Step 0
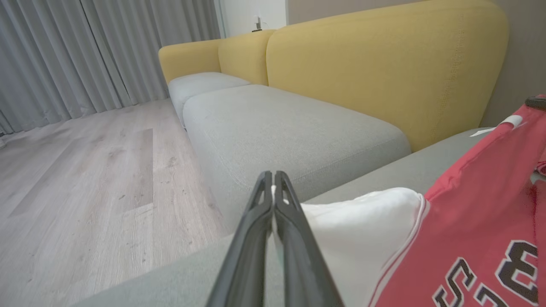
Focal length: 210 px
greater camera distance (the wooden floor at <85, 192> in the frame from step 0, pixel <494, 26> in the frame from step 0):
the wooden floor at <85, 192> in the frame from step 0
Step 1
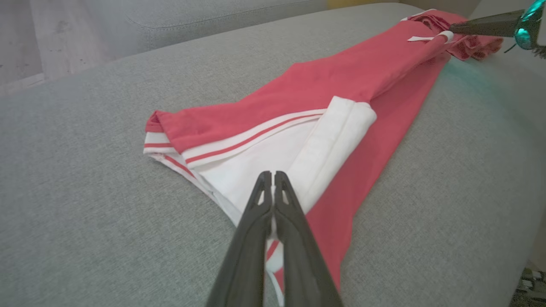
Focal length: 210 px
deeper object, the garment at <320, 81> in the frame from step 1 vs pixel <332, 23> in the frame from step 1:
pixel <332, 23> in the frame from step 1
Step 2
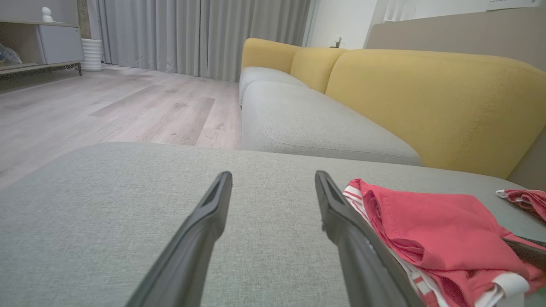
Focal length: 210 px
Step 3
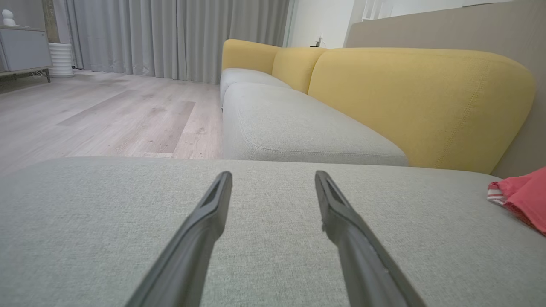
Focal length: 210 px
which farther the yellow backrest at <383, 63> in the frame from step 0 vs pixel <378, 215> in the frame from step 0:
the yellow backrest at <383, 63> in the frame from step 0
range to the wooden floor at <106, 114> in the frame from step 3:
1463 mm
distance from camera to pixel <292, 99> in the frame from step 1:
201 mm
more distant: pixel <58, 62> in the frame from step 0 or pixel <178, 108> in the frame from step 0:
pixel <58, 62> in the frame from step 0
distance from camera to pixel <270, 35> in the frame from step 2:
3233 mm
